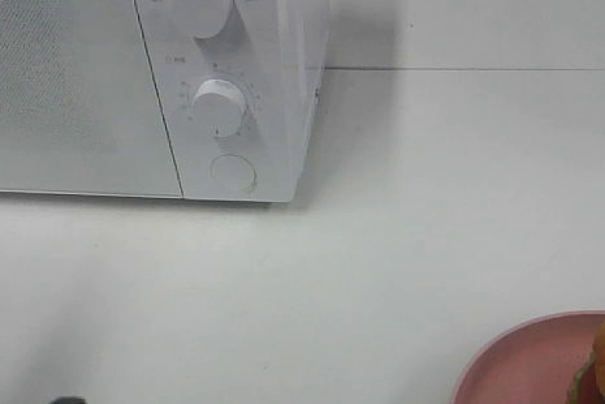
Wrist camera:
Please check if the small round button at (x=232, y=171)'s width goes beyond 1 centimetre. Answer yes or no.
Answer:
yes
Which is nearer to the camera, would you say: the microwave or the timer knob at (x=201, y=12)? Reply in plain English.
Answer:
The timer knob is closer to the camera.
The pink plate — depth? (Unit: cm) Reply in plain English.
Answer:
39.6 centimetres from the camera.
